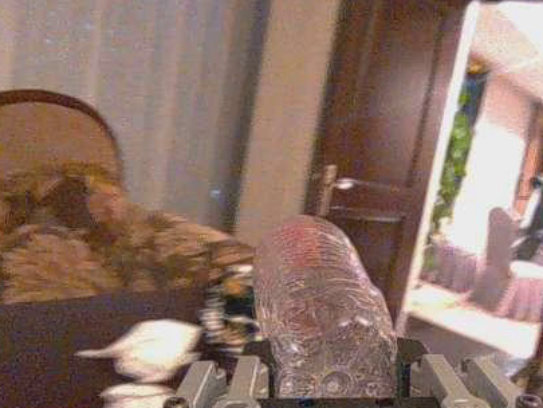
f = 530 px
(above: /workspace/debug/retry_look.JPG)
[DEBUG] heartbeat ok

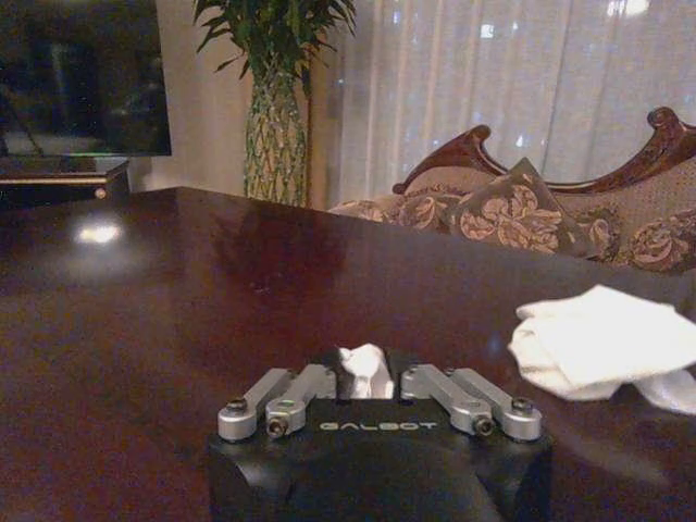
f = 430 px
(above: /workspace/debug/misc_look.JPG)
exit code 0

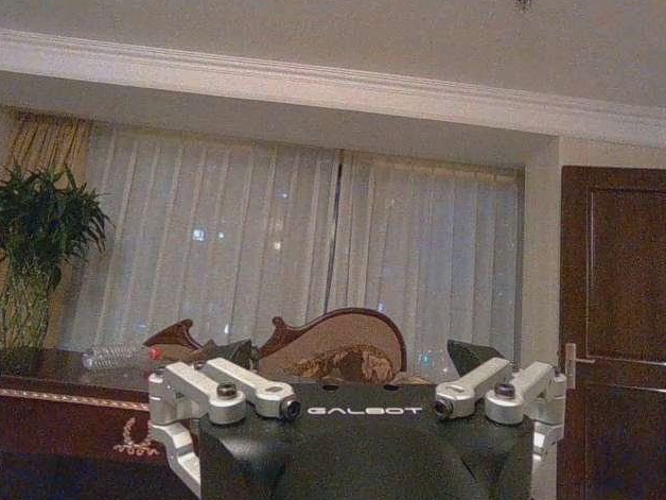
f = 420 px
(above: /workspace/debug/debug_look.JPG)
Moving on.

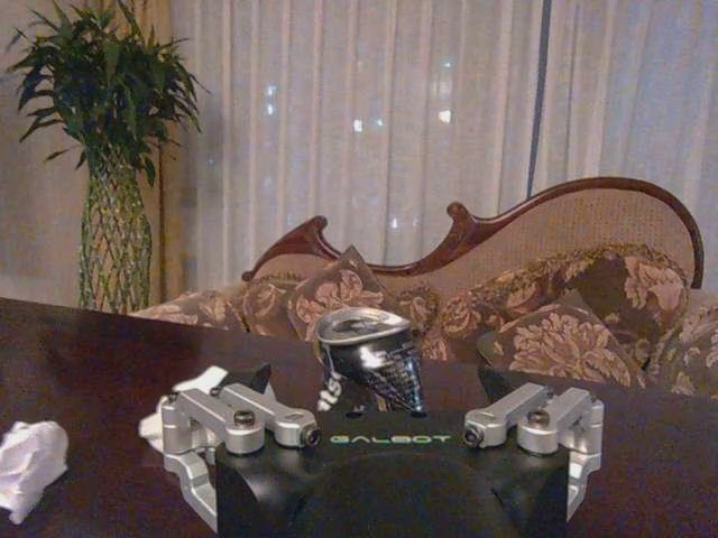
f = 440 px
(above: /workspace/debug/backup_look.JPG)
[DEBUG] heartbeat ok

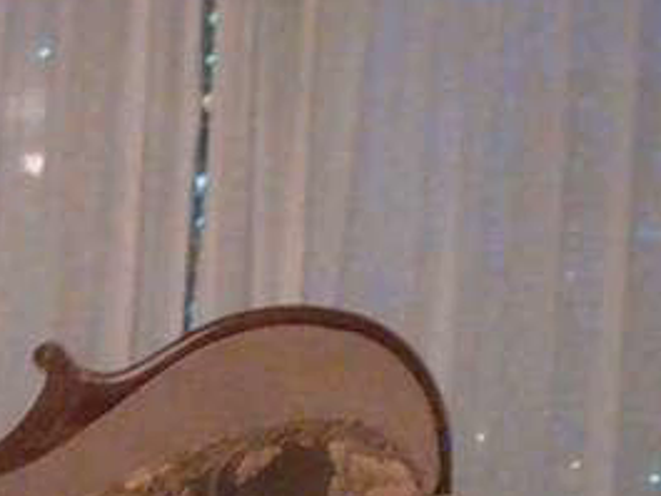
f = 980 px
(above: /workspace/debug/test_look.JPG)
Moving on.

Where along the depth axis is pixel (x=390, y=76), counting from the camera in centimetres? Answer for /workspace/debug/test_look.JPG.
280 centimeters
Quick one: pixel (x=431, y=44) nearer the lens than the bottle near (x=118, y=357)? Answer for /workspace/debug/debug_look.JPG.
no
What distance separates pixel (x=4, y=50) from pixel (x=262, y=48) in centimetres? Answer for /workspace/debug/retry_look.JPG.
157 centimeters
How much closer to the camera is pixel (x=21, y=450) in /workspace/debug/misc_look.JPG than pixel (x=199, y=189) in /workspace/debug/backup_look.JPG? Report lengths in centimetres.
253 centimeters
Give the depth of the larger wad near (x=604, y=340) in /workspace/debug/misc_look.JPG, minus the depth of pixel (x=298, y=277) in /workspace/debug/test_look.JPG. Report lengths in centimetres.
-247 centimeters
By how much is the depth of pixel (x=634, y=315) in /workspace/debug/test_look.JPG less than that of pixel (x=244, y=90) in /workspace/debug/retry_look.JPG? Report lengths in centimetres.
60 centimeters
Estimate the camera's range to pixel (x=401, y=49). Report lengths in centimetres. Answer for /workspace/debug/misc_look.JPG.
234 centimeters
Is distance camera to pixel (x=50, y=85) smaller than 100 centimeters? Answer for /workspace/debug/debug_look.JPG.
no
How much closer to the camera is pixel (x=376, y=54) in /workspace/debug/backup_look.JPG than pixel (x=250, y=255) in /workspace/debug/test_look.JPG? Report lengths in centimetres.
38 centimeters
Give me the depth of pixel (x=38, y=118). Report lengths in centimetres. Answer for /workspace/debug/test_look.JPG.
256 centimeters
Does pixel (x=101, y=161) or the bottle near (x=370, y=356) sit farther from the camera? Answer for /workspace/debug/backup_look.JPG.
pixel (x=101, y=161)
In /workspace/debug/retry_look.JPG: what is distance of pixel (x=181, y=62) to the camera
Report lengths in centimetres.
307 centimeters
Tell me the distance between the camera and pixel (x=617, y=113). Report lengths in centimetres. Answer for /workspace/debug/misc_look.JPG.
189 centimeters
